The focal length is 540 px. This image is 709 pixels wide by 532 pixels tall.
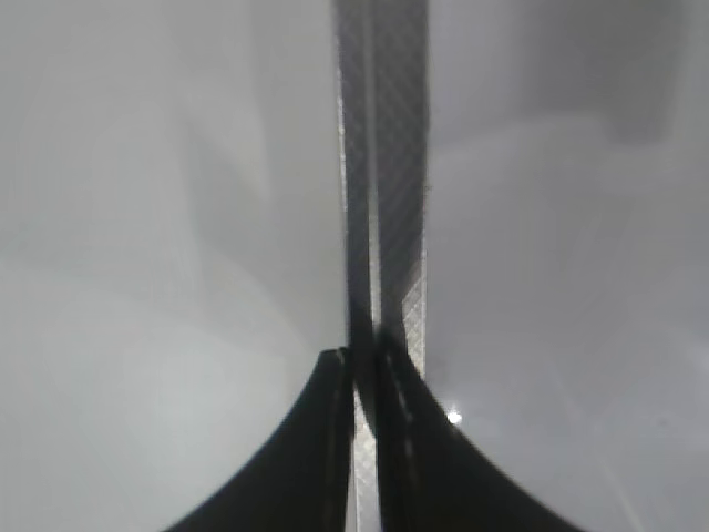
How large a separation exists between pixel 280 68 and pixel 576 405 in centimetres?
11.8

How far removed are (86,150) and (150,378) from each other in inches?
2.42

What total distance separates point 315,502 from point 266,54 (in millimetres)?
89

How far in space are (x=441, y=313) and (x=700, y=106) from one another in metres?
0.075

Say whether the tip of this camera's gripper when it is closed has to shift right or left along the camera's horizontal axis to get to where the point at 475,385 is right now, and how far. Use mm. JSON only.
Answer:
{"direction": "right", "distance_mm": 30}

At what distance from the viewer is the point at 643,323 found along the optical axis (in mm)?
143

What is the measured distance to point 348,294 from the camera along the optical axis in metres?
0.132

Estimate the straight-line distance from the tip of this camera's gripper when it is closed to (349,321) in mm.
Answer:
23

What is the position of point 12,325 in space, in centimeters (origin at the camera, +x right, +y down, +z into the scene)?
(-8.7, 2.0, 13.9)

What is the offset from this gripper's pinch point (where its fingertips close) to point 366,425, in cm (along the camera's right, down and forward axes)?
(0.0, 0.7, 1.0)

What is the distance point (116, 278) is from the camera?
135mm

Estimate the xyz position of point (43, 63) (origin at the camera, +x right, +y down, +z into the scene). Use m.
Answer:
(-0.066, -0.039, 0.116)

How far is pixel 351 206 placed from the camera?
125mm

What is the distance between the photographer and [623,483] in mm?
164

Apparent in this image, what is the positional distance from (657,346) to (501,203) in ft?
0.199

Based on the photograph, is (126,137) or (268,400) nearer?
(126,137)

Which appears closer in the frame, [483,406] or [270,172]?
[270,172]

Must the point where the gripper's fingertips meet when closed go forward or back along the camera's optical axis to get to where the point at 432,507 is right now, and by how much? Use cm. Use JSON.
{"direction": "back", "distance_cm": 5.4}

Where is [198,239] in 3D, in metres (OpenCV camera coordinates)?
(-0.038, -0.002, 0.132)

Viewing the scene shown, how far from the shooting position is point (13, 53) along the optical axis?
115 mm

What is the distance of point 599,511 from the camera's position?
6.61 inches

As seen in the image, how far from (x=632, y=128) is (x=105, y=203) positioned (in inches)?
4.79

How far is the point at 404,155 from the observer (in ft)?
0.398

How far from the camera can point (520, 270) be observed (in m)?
0.137
